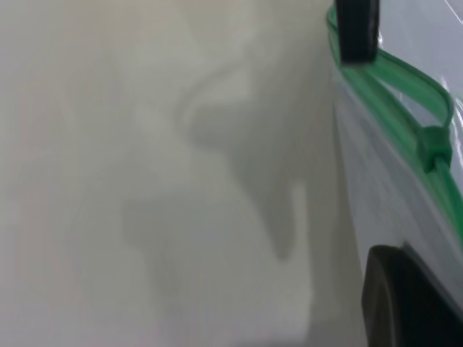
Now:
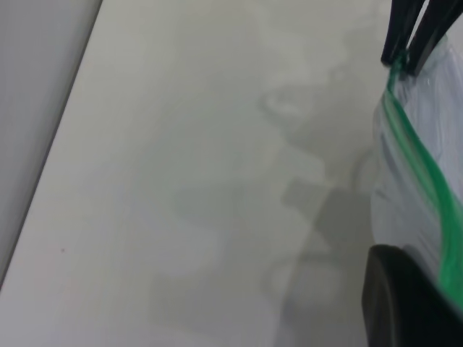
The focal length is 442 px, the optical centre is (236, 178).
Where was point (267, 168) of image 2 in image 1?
[160, 159]
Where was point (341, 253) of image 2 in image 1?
[273, 243]
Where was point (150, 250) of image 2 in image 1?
[50, 321]
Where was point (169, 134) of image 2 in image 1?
[26, 152]
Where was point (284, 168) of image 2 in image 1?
[180, 151]
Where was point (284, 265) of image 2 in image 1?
[212, 284]
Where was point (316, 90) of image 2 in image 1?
[191, 25]
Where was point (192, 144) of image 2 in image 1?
[59, 156]
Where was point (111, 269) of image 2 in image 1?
out of view
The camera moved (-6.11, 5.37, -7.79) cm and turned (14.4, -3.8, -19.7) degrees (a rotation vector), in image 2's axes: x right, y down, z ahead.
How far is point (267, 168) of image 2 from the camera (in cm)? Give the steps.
In image 1: (160, 159)
Lens distortion: small
With the camera's turn undone = (160, 159) rotated by (-14.4, 3.8, 19.7) degrees = (180, 249)
Disparity in x = 180 - 267 = -87 px
Pixels from centre = 180 - 236 = -56 px
Depth = (focal length · move right - pixels from centre · move ahead) / disparity = (442 · (-6.11) - (-56) · (-7.79)) / (-87) = (-2700.62 - 436.24) / (-87) = -3136.86 / (-87) = 36.1 cm
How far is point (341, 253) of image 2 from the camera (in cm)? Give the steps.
In image 1: (273, 243)
Lens distortion: small
With the camera's turn undone = (273, 243) rotated by (-14.4, 3.8, 19.7) degrees = (260, 377)
Disparity in y = 377 - 253 = 124 px
Pixels from centre = 377 - 178 = 199 px
Depth = (focal length · move down - pixels from centre · move ahead) / disparity = (442 · 5.37 - 199 · (-7.79)) / 124 = (2373.54 - (-1550.21)) / 124 = 3923.75 / 124 = 31.6 cm
